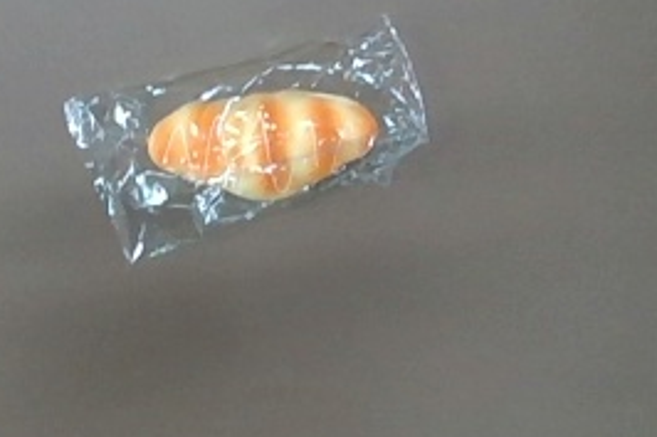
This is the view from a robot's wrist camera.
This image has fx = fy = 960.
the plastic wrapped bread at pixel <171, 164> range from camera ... 56 cm.
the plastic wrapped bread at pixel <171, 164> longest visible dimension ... 20 cm.
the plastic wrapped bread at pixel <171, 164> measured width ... 9 cm.
